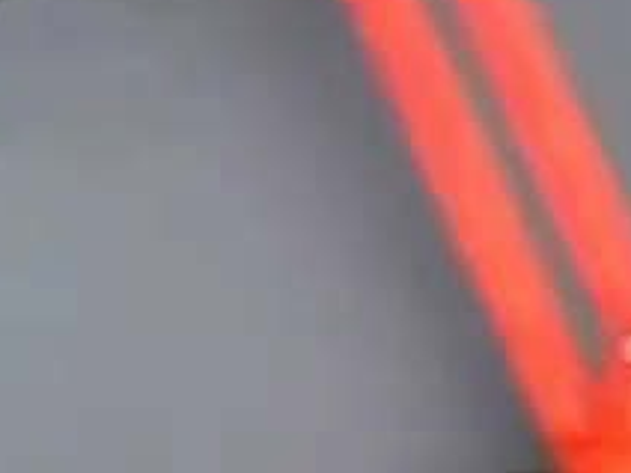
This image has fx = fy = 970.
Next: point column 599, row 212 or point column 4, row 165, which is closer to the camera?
point column 599, row 212
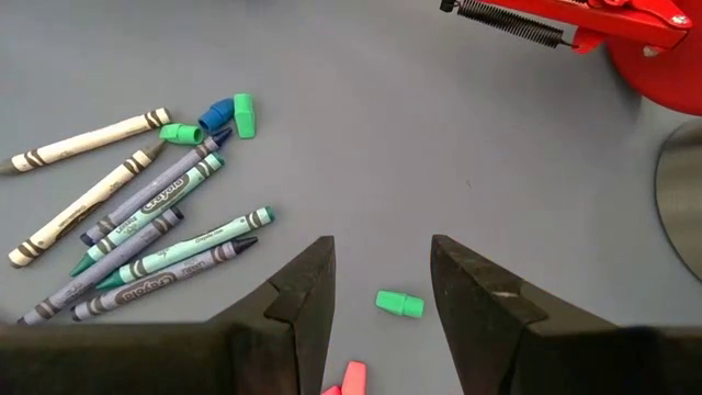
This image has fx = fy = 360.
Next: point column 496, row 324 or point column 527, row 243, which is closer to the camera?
point column 496, row 324
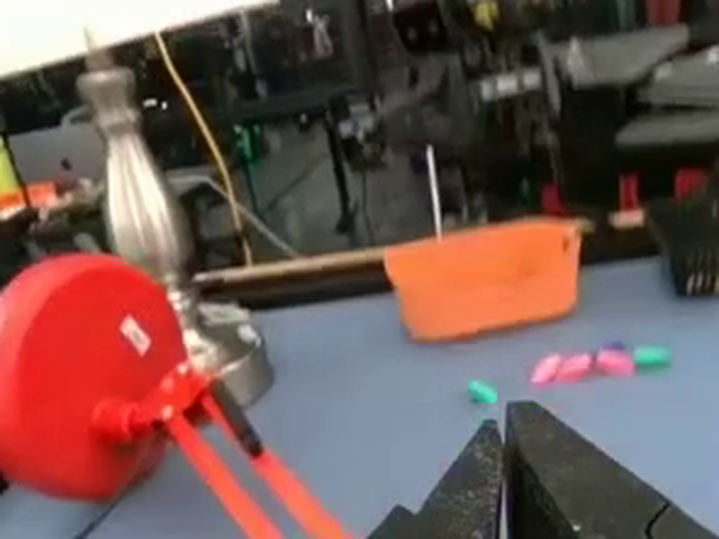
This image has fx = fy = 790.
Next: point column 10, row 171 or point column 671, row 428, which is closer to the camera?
point column 671, row 428
